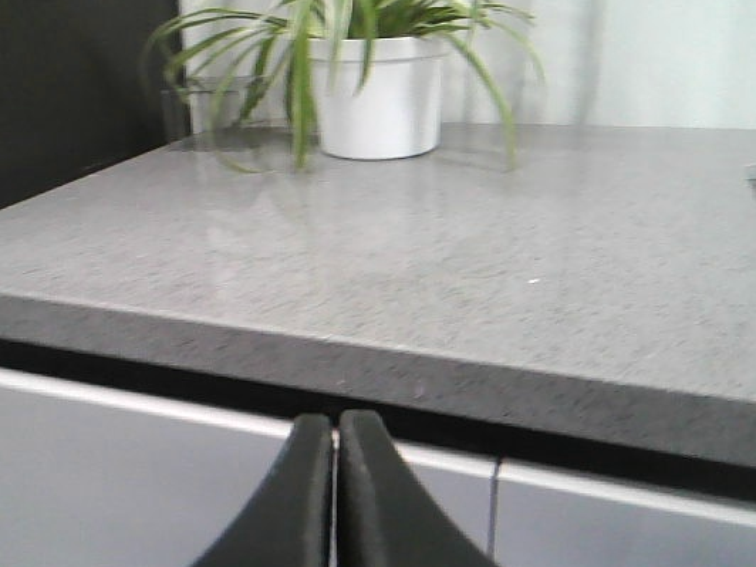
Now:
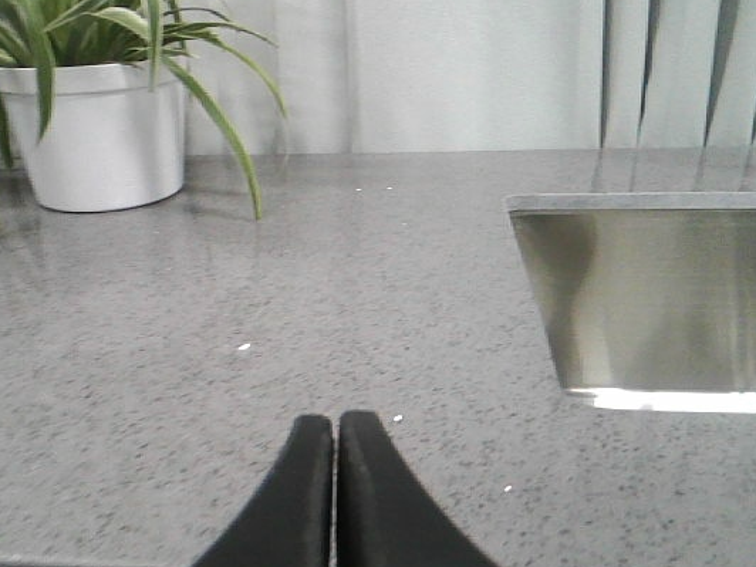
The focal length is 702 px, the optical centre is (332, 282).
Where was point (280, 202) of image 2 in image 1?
[526, 160]
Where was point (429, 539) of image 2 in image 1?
on the gripper
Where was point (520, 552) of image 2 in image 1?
out of view
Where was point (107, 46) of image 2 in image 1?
[398, 24]
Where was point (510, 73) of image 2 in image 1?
[754, 55]
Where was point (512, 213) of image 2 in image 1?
[750, 181]
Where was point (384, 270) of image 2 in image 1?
[631, 213]
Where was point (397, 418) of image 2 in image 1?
[659, 303]
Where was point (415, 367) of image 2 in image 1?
[670, 276]
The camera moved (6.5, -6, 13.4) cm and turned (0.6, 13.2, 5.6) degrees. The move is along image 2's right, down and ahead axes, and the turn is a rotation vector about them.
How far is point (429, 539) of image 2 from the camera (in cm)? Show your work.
Match in image 1: it moves with the camera, so can't triangulate
Depth ≈ 7.8 cm
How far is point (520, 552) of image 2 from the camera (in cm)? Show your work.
Match in image 1: out of view, so can't triangulate
Depth ≈ 25.1 cm
